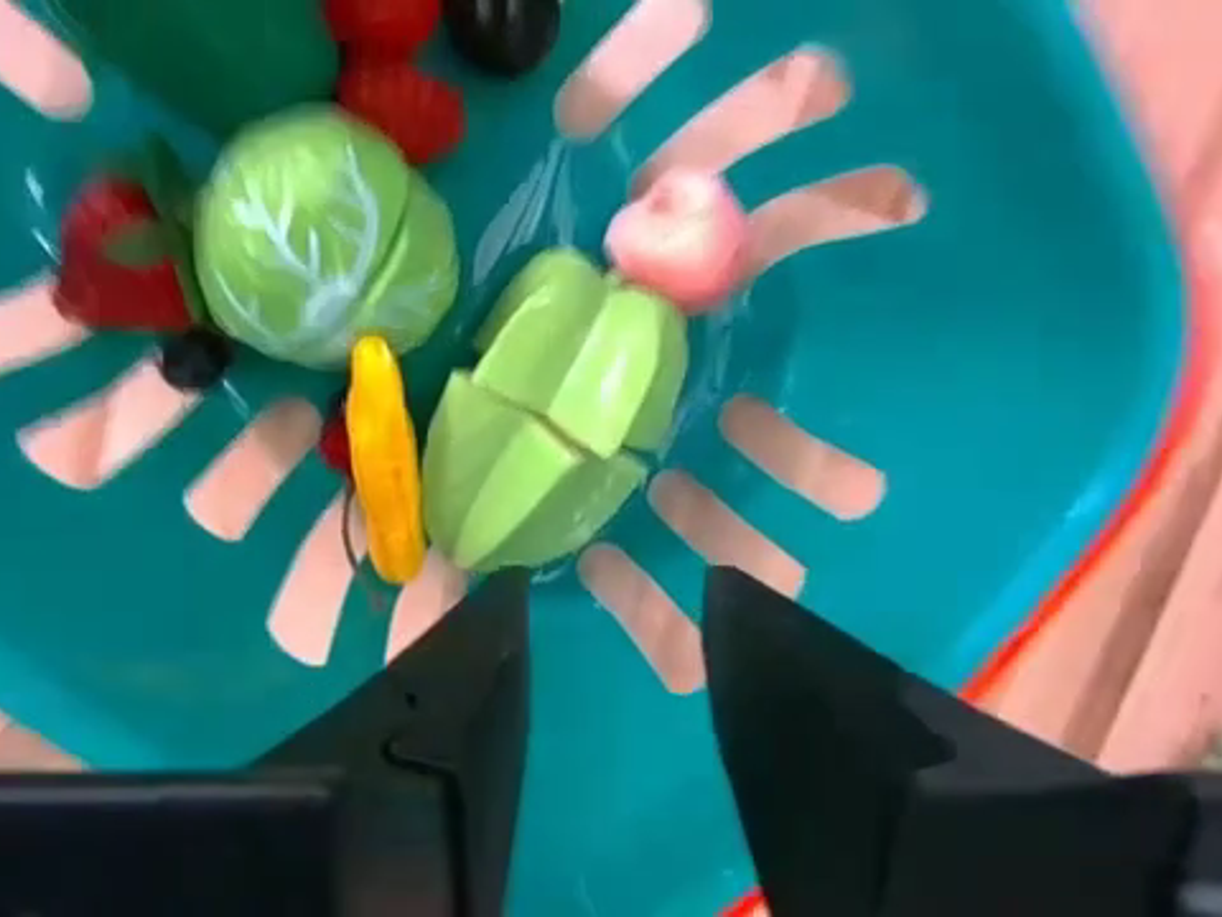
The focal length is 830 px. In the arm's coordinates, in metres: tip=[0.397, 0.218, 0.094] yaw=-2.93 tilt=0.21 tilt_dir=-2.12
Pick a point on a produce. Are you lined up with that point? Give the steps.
Produce: at (589, 370)
Going straight down, the gripper lands at: (563, 500)
Gap right in the image ≈ 0.005 m
Gap up in the image ≈ 0.027 m
Image right, in the arm's axes = (cos(yaw), sin(yaw)) = (cos(-2.93), sin(-2.93)) = (-0.978, -0.210)
Image up, in the arm's axes = (-sin(yaw), cos(yaw)) = (0.210, -0.978)
Move = gap right × image right + gap up × image up = 0.005 × (-0.978, -0.210) + 0.027 × (0.210, -0.978) = (0.001, -0.027) m
Goal = tip + move = (0.397, 0.218) + (0.001, -0.027) = (0.398, 0.191) m
Length of the move = √(0.001² + (-0.027)²) = 0.027 m
Lined up (within 0.02 m)? 0.027 ≥ 0.02, so no
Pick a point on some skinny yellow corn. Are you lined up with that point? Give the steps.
Skinny yellow corn: at (385, 459)
Going straight down, the gripper lands at: (563, 500)
Gap right in the image ≈ -0.036 m
Gap up in the image ≈ 0.009 m
Image right, in the arm's axes = (cos(yaw), sin(yaw)) = (cos(-2.93), sin(-2.93)) = (-0.978, -0.210)
Image up, in the arm's axes = (-sin(yaw), cos(yaw)) = (0.210, -0.978)
Move = gap right × image right + gap up × image up = -0.036 × (-0.978, -0.210) + 0.009 × (0.210, -0.978) = (0.037, -0.001) m
Goal = tip + move = (0.397, 0.218) + (0.037, -0.001) = (0.434, 0.217) m
Length of the move = √(0.037² + (-0.001)²) = 0.037 m
Lined up (within 0.02 m)? 0.037 ≥ 0.02, so no
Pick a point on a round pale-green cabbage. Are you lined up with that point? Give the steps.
Round pale-green cabbage: at (324, 235)
Going straight down, the gripper lands at: (563, 500)
Gap right in the image ≈ -0.044 m
Gap up in the image ≈ 0.052 m
Image right, in the arm's axes = (cos(yaw), sin(yaw)) = (cos(-2.93), sin(-2.93)) = (-0.978, -0.210)
Image up, in the arm's axes = (-sin(yaw), cos(yaw)) = (0.210, -0.978)
Move = gap right × image right + gap up × image up = -0.044 × (-0.978, -0.210) + 0.052 × (0.210, -0.978) = (0.054, -0.042) m
Goal = tip + move = (0.397, 0.218) + (0.054, -0.042) = (0.451, 0.176) m
Length of the move = √(0.054² + (-0.042)²) = 0.068 m
Lined up (within 0.02 m)? 0.068 ≥ 0.02, so no
